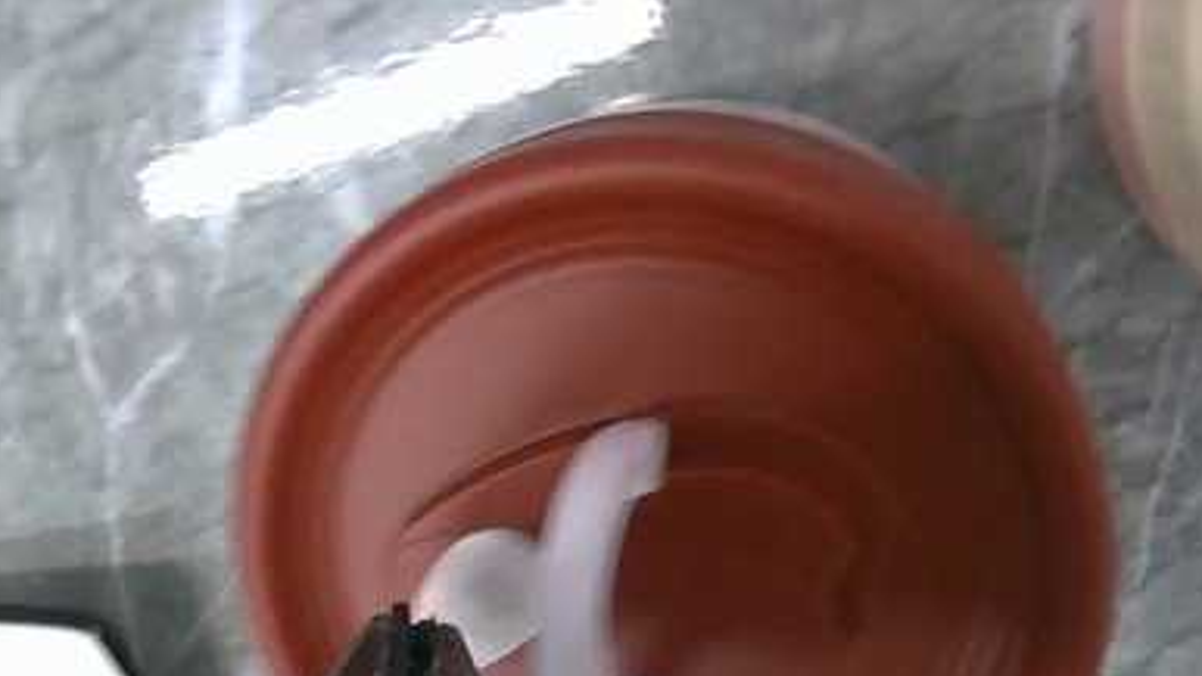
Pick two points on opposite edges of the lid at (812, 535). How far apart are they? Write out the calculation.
Actual size ≈ 10.7 cm
Opposite edges: (309, 302), (1097, 667)
Size in the image = √((1097 − 309)² + (667 − 302)²) = 868 px
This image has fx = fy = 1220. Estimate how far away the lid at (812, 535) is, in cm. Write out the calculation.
Distance from the camera = focal length × actual size / size in the image = 1220 × 10.7 / 868 = 15.0 cm
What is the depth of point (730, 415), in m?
0.15
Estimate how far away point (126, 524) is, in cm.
28.2
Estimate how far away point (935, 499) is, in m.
0.15
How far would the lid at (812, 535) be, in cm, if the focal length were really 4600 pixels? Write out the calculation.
Distance from the camera = focal length × actual size / size in the image = 4600 × 10.7 / 868 = 56.7 cm
